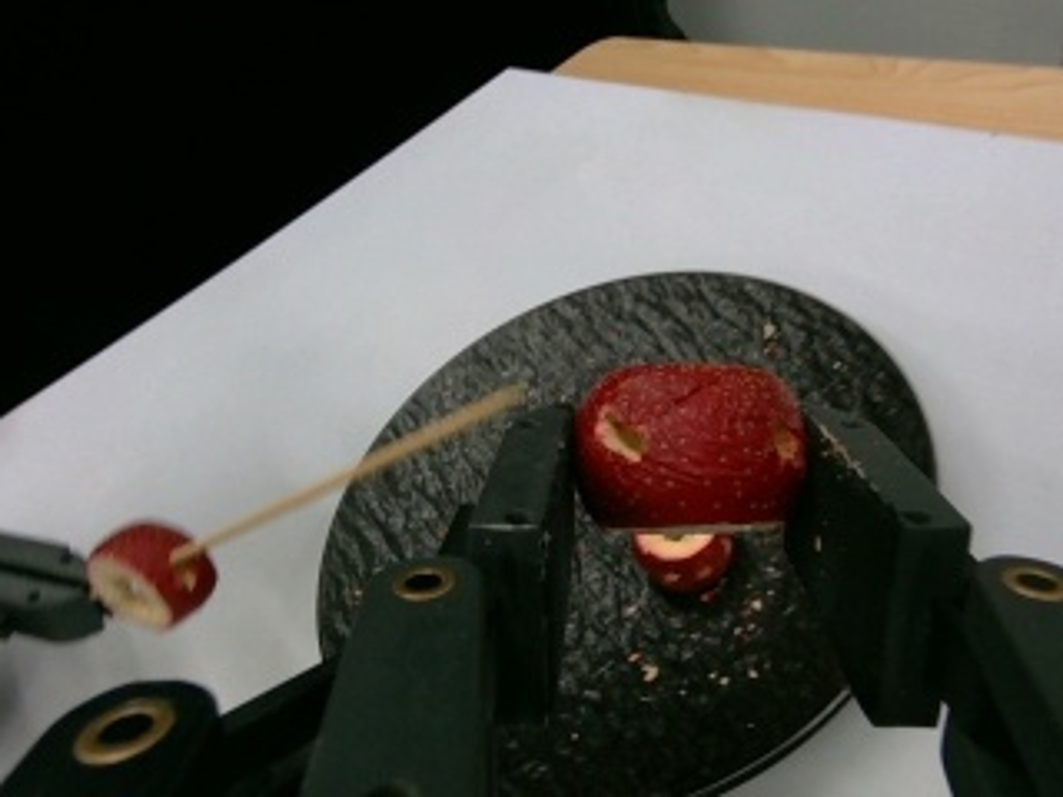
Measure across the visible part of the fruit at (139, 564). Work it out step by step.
True size: about 2.7 cm
Edge pixels: (114, 535), (184, 615)
Apparent size = sqrt((184 - 114)^2 + (615 - 535)^2) = 106 px
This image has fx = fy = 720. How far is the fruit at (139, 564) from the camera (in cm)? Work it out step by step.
Depth = focal length * true size / apparent size = 720 * 2.7 / 106 = 18.3 cm
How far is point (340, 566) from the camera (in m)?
0.257
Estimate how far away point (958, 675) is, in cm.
6.9
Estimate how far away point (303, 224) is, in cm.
52.9
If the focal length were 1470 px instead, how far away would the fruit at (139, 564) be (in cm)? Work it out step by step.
Depth = focal length * true size / apparent size = 1470 * 2.7 / 106 = 37.4 cm
